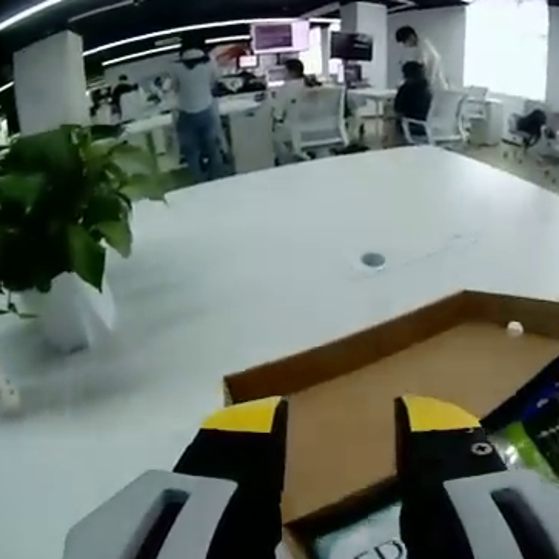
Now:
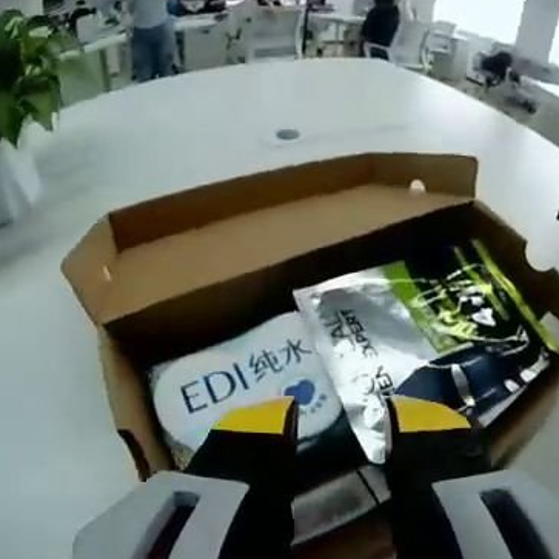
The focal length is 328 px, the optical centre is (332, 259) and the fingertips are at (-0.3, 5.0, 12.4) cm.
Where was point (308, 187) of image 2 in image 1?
[414, 333]
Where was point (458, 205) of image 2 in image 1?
out of view
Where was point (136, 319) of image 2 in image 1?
[312, 515]
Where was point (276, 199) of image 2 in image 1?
[385, 351]
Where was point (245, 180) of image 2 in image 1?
[360, 338]
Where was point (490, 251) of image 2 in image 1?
out of view
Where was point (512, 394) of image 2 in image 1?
out of view
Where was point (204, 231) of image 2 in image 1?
[327, 392]
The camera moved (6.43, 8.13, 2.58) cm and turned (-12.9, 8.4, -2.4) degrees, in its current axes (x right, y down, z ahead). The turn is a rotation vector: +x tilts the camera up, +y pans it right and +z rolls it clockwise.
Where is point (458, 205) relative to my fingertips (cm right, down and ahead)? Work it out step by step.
Match in image 1: out of view, so can't triangulate
Depth ≈ 25.4 cm
Right of the camera ≈ 10.4 cm
Down from the camera ≈ -4.5 cm
Offset = (right, down, depth) − fingertips = (10.4, -4.5, 25.4) − (-0.3, 5.0, 12.4) = (10.7, -9.5, 13.0) cm
Is that point where the fingertips would close? no
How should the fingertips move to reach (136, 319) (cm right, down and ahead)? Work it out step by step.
Match in image 1: (312, 515)
Lens distortion: too large to triangulate
Depth ≈ 15.2 cm
Right of the camera ≈ -10.6 cm
Down from the camera ≈ 3.2 cm
Offset = (right, down, depth) − fingertips = (-10.6, 3.2, 15.2) − (-0.3, 5.0, 12.4) = (-10.3, -1.8, 2.8) cm
Is that point where the fingertips would close? no
